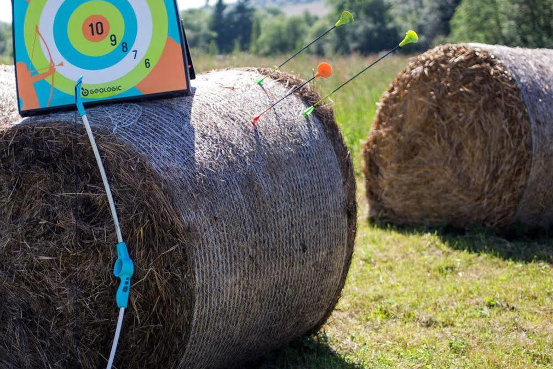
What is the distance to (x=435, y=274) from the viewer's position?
6302 millimetres

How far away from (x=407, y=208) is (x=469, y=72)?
1.54 meters

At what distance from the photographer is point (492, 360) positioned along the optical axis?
14.9 ft

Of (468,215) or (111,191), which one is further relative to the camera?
(468,215)

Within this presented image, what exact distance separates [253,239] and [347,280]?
2.49m

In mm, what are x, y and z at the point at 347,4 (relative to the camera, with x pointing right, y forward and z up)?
(7478, 78962, 19358)

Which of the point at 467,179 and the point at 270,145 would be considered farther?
the point at 467,179

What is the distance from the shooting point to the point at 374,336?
16.2 feet

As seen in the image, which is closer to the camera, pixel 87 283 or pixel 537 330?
pixel 87 283

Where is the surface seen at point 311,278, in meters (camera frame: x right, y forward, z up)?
(0.20, 4.25, -0.54)

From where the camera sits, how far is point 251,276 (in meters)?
3.80

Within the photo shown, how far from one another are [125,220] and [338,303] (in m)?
2.28

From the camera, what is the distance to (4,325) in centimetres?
372

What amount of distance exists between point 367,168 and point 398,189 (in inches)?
19.1

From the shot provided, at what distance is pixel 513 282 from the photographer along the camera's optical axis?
6078 mm

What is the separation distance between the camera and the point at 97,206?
139 inches

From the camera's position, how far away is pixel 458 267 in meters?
6.50

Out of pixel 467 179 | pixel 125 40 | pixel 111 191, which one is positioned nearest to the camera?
pixel 111 191

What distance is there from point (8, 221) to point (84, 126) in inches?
25.9

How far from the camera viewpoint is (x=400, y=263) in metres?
6.61

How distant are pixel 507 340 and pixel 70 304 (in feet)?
9.44

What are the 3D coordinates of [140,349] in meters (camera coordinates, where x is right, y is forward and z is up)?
(-0.68, 3.57, -0.83)

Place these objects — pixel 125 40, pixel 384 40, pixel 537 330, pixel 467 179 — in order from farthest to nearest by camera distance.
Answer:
1. pixel 384 40
2. pixel 467 179
3. pixel 537 330
4. pixel 125 40
